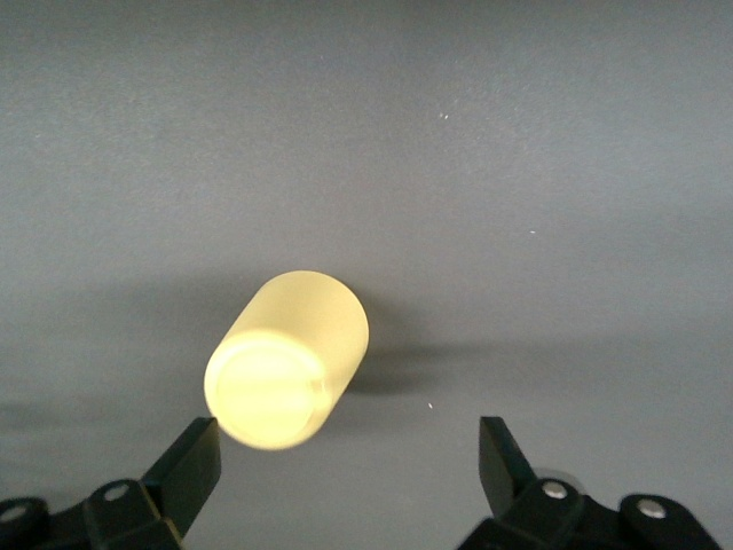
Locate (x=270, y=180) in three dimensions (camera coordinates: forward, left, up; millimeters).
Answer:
(256, 57, 56)

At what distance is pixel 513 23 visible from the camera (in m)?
0.234

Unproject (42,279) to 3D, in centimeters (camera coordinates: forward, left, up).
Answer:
(27.4, 20.4, -0.1)

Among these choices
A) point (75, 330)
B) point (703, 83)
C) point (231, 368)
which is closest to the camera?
point (231, 368)

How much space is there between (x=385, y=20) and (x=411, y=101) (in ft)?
0.145

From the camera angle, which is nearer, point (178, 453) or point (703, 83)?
point (178, 453)

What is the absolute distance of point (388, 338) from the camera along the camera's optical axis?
0.896ft

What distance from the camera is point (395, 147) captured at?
0.249 metres

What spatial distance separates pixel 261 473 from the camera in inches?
11.69

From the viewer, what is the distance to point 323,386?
18.8 cm

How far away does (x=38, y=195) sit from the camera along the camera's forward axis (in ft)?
0.862

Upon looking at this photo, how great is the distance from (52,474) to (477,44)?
0.387 m

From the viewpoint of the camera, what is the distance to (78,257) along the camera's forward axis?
0.886ft

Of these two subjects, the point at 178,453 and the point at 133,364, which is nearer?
the point at 178,453

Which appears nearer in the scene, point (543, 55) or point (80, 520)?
point (80, 520)

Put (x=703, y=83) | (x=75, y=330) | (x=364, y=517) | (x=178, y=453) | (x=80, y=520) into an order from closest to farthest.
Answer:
(x=80, y=520) < (x=178, y=453) < (x=703, y=83) < (x=75, y=330) < (x=364, y=517)

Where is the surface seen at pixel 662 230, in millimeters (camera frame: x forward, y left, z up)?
(253, -169, 26)

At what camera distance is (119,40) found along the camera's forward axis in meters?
0.243

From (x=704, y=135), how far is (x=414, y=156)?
16.0 cm

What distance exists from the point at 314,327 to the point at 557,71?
187 millimetres

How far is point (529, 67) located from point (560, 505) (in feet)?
0.722

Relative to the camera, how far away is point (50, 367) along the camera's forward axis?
286mm
